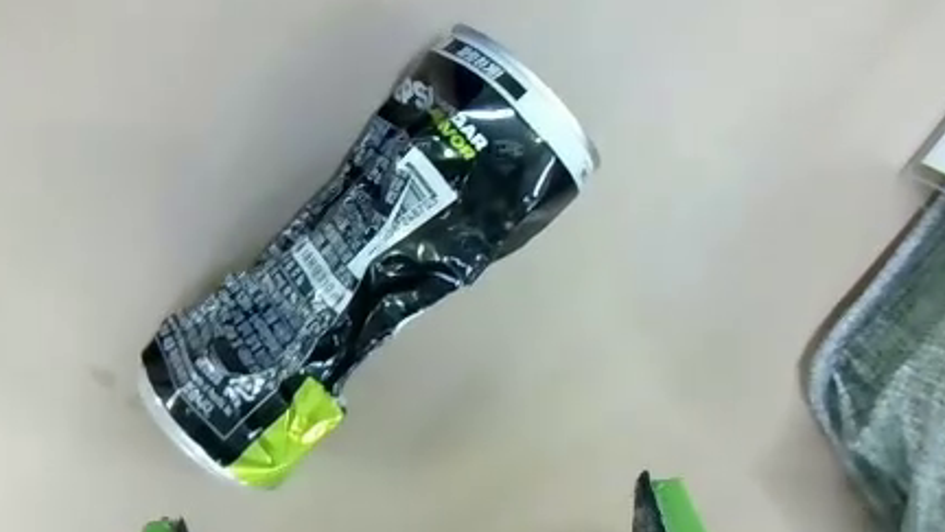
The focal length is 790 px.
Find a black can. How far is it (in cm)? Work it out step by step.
Pixel: (370, 257)
Edge pixels: (176, 446), (541, 80)
Apparent span = sqrt((541 - 176)^2 + (446 - 80)^2) = 517 px
Physical span: about 13.0 cm
Distance from the camera = focal length * physical span / apparent span = 790 * 13.0 / 517 = 19.9 cm
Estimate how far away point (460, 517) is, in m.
0.264
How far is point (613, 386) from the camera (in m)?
0.253
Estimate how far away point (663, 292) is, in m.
0.246
